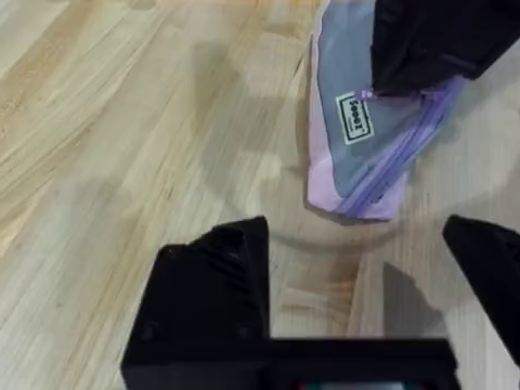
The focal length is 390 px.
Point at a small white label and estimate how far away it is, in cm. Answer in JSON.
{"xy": [353, 113], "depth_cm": 27.4}
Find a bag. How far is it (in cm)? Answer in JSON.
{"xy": [371, 130], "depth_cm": 26.3}
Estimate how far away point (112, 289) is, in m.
0.253
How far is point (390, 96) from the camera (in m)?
0.252
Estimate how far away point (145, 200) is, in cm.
28.5
